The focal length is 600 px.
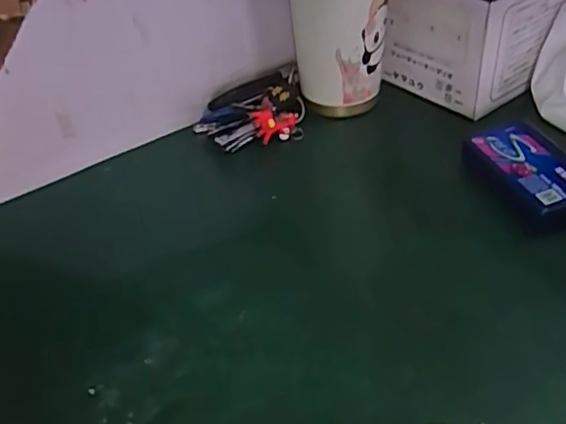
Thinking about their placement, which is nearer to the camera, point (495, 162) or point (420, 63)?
point (495, 162)

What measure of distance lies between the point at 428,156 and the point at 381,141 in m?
0.045

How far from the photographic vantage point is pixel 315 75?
19.02 inches

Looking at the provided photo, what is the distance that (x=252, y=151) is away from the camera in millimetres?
475

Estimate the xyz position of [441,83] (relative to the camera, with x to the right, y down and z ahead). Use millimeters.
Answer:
(128, -104, 485)

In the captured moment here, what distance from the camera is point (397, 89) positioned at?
522 mm

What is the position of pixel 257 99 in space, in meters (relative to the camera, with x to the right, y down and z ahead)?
(-0.020, -0.090, 0.479)

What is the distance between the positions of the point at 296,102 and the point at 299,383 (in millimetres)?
246

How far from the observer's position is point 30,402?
30.3cm

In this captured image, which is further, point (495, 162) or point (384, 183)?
point (384, 183)

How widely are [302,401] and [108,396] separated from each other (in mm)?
99

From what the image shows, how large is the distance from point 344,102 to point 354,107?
0.52 inches

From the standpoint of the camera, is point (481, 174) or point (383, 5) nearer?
point (481, 174)

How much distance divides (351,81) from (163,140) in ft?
0.526

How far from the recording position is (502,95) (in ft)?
1.593

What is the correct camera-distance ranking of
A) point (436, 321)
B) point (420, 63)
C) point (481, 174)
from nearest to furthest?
point (436, 321) < point (481, 174) < point (420, 63)

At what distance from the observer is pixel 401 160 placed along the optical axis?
514 mm

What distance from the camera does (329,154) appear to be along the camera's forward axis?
487 mm

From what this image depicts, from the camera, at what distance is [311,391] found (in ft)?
1.002

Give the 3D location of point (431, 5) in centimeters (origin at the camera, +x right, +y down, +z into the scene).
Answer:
(12.5, -17.4, 50.4)

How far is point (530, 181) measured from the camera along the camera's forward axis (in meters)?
0.382

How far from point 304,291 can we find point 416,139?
233mm

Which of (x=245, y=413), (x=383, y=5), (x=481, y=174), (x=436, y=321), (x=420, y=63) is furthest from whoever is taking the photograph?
(x=420, y=63)
